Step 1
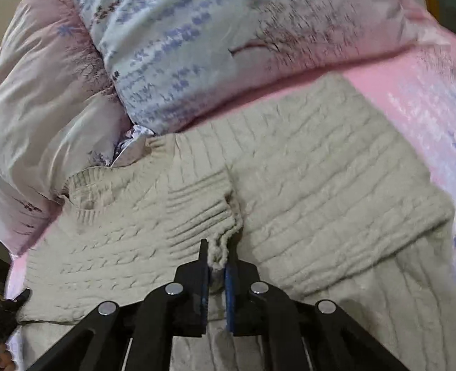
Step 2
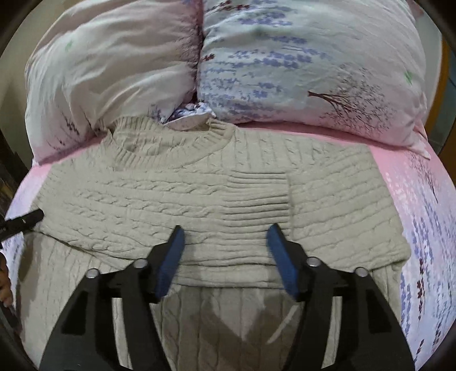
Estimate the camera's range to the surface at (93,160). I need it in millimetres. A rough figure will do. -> 210 millimeters
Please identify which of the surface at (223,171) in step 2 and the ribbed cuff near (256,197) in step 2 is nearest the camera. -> The ribbed cuff near (256,197) in step 2
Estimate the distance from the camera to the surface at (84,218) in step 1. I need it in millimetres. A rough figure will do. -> 220 millimeters
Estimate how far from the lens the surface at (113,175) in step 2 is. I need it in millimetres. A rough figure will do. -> 180 millimeters
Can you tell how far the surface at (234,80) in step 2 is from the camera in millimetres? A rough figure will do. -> 188 millimeters
